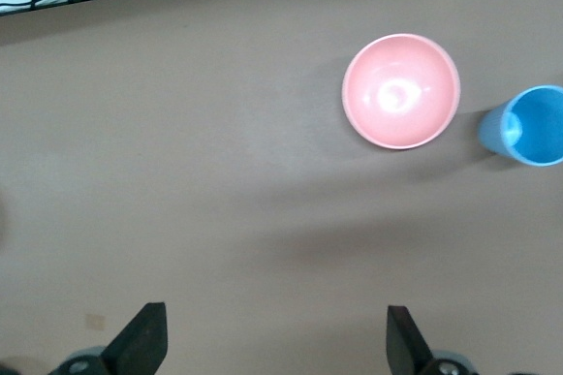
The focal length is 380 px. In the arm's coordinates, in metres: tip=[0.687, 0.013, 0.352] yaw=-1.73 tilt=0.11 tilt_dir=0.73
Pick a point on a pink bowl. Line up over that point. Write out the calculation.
Pink bowl: pixel (400, 92)
Spot straight below the gripper: (316, 207)
Error right in the picture: about 0.111 m
Error up in the picture: about 0.153 m
Picture right, in the arm's axes = (cos(yaw), sin(yaw)) = (cos(-1.73), sin(-1.73)) = (-0.159, -0.987)
Picture up, in the arm's axes = (-sin(yaw), cos(yaw)) = (0.987, -0.159)
Move = error right * picture right + error up * picture up = 0.111 * (-0.159, -0.987) + 0.153 * (0.987, -0.159) = (0.133, -0.134) m
Target = tip + move = (0.687, 0.013) + (0.133, -0.134) = (0.820, -0.121) m
Distance to move = sqrt(0.133^2 + (-0.134)^2) = 0.189 m
Lined up to begin with (within 0.02 m)? 0.189 >= 0.02, so no
